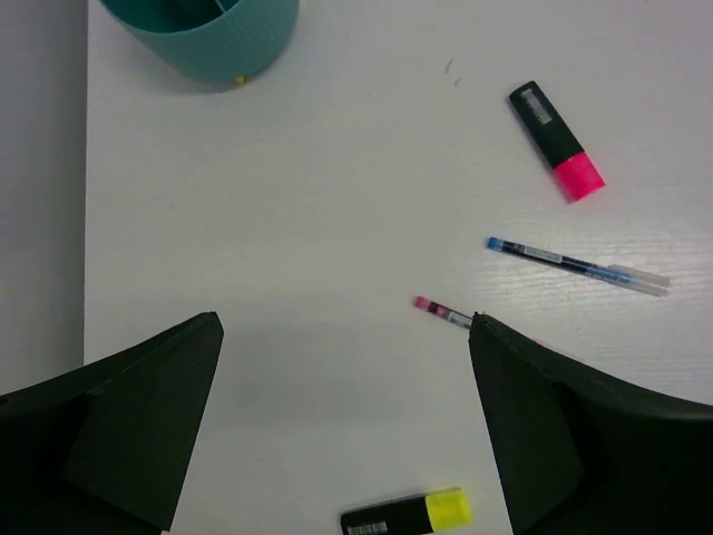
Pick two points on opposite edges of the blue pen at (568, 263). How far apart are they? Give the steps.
True size ~ 14.3 cm
Edge pixels: (488, 243), (669, 288)
Size in pixels = sqrt((669 - 488)**2 + (288 - 243)**2) = 187 px
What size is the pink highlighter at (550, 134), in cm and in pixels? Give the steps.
True size ~ 10.2 cm
Edge pixels: (521, 87), (588, 193)
Size in pixels = sqrt((588 - 521)**2 + (193 - 87)**2) = 125 px
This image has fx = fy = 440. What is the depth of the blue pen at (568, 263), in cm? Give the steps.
Distance from the camera = focal length * true size / size in pixels = 440 * 14.3 / 187 = 33.6 cm
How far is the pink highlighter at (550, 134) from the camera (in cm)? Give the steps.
Distance from the camera = focal length * true size / size in pixels = 440 * 10.2 / 125 = 35.9 cm
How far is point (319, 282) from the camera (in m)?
0.380
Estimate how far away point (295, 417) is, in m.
0.376
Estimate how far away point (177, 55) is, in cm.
34.2
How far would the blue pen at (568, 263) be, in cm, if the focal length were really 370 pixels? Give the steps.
Distance from the camera = focal length * true size / size in pixels = 370 * 14.3 / 187 = 28.3 cm
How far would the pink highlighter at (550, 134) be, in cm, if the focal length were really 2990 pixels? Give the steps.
Distance from the camera = focal length * true size / size in pixels = 2990 * 10.2 / 125 = 244.0 cm
